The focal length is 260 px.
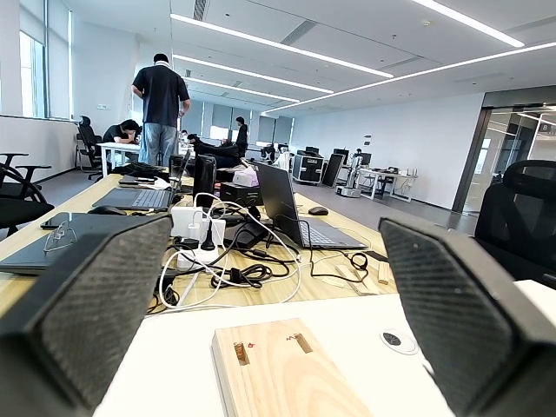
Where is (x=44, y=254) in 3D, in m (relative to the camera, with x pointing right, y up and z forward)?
(-0.475, -0.081, 0.540)

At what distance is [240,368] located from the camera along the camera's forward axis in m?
0.328

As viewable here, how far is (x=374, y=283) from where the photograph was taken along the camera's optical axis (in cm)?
66.2

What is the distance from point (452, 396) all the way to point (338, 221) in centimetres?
120.7

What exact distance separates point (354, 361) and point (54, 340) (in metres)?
0.432

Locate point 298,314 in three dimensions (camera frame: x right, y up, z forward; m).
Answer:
(0.042, -0.187, 0.490)

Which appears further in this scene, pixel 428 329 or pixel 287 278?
pixel 287 278

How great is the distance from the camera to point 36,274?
1.619 feet

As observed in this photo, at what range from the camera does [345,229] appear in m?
1.094

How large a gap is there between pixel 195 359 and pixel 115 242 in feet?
1.187

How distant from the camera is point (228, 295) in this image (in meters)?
0.525

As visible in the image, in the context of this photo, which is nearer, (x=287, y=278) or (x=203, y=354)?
(x=203, y=354)

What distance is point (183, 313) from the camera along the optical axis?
45.6 centimetres

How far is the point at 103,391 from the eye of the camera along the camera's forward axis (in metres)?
0.062

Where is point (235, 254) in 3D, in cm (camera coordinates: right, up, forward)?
(-11.0, -10.9, 71.3)

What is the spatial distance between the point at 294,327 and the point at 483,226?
4.527ft

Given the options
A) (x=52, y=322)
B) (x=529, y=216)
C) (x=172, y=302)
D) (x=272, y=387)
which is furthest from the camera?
(x=529, y=216)

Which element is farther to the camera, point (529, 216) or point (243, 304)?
point (529, 216)

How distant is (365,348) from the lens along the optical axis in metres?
0.429

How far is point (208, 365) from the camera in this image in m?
0.357

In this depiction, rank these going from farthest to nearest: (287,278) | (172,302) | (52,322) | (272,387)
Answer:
(287,278) > (172,302) > (272,387) > (52,322)

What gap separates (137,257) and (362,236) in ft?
3.358

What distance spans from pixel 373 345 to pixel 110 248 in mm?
474
